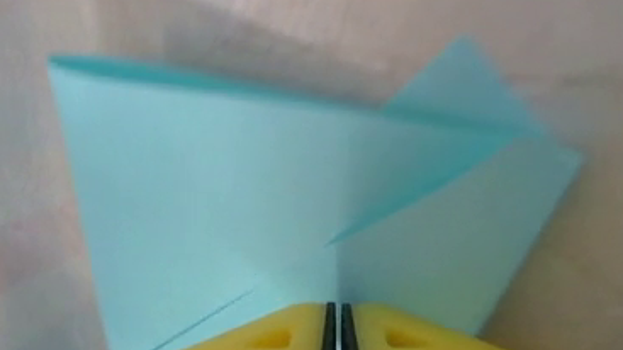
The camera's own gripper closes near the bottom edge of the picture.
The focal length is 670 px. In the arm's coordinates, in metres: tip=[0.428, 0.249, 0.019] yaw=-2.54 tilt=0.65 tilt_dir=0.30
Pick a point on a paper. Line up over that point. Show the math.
Paper: at (240, 201)
Spot straight below the gripper: (362, 315)
Offset right in the picture: about -0.017 m
Offset up in the picture: about 0.016 m
Picture right, in the arm's axes = (cos(yaw), sin(yaw)) = (cos(-2.54), sin(-2.54)) = (-0.824, -0.566)
Picture up, in the arm's axes = (-sin(yaw), cos(yaw)) = (0.566, -0.824)
Move = offset right * picture right + offset up * picture up = -0.017 * (-0.824, -0.566) + 0.016 * (0.566, -0.824) = (0.023, -0.004) m
New position = tip + move = (0.428, 0.249) + (0.023, -0.004) = (0.451, 0.245) m
Distance to move = sqrt(0.023^2 + (-0.004)^2) = 0.023 m
Lined up to begin with (within 0.02 m)? 0.023 >= 0.02, so no
